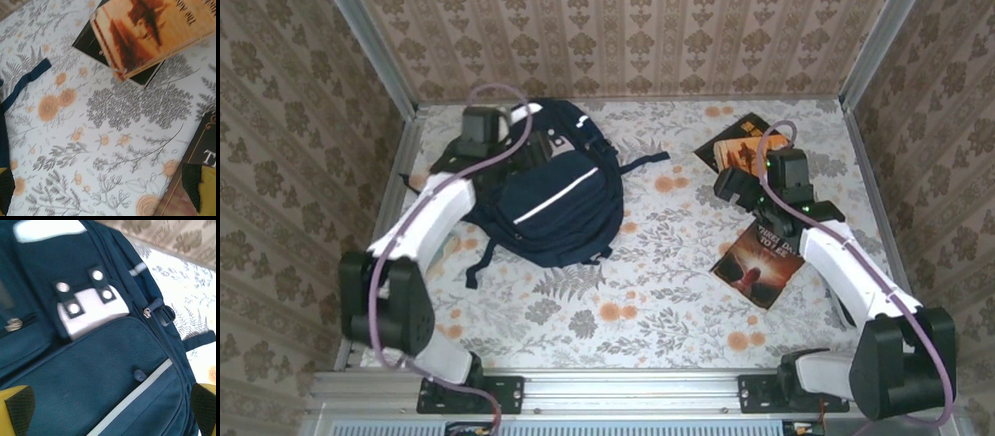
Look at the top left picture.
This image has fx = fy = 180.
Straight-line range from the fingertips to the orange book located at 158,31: 18.9 cm.
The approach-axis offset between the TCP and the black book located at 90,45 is 22.4 cm.
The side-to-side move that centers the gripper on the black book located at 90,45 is 1.0 cm to the left.
